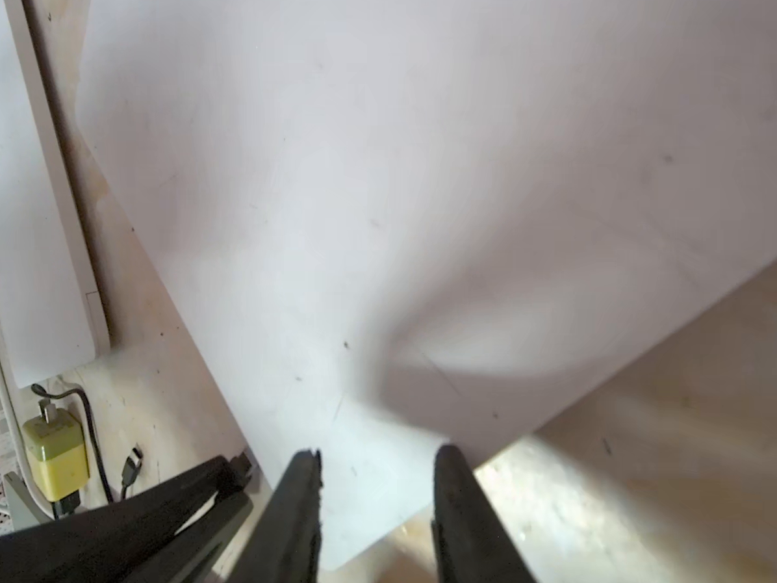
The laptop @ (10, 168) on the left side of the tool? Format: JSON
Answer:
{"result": true}
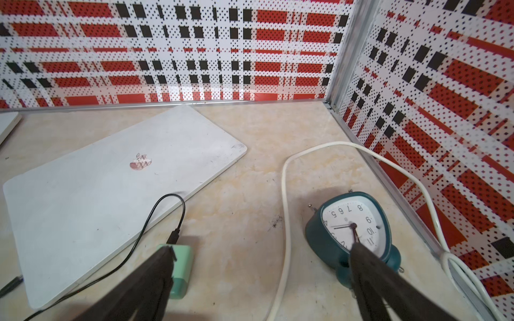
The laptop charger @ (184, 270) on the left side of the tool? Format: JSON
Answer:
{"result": true}
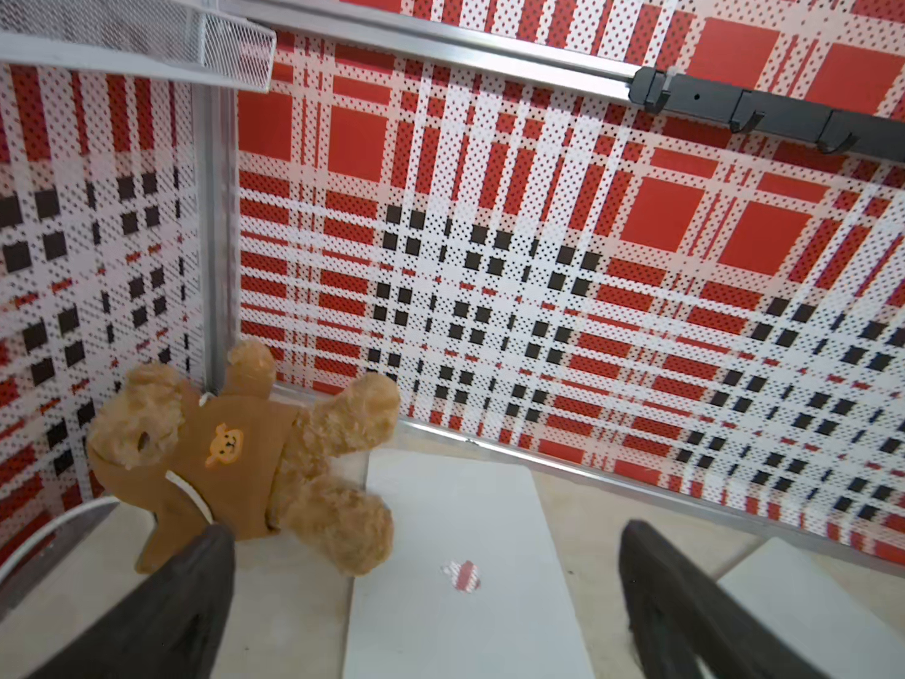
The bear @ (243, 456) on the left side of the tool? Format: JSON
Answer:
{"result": true}
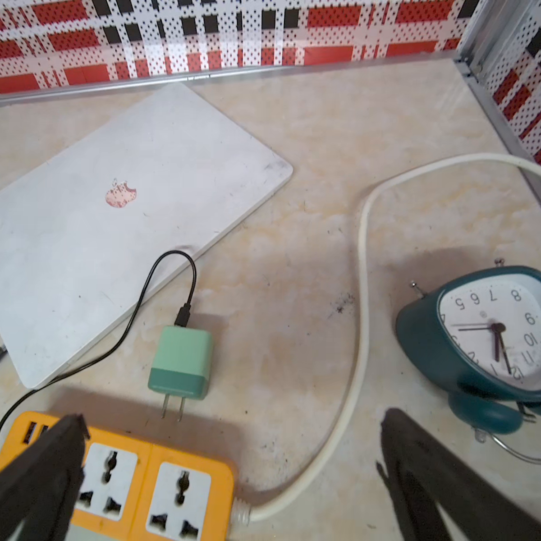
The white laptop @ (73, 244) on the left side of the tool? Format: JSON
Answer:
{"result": true}
